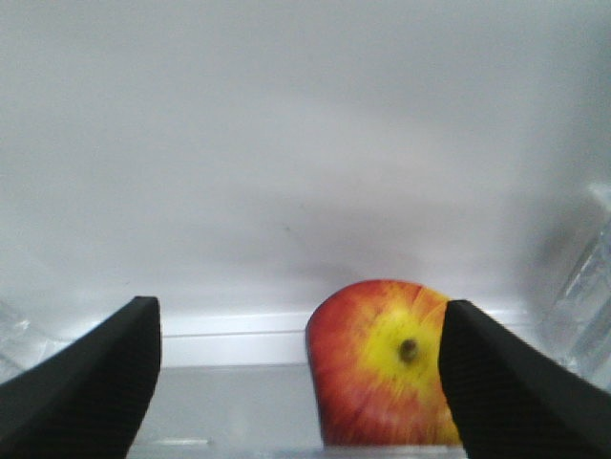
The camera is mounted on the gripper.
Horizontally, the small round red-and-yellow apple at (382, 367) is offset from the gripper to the right.
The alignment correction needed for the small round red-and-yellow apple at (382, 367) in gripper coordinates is 0.03 m to the right and 0.04 m down.
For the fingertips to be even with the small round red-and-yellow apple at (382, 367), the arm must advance 0.03 m.
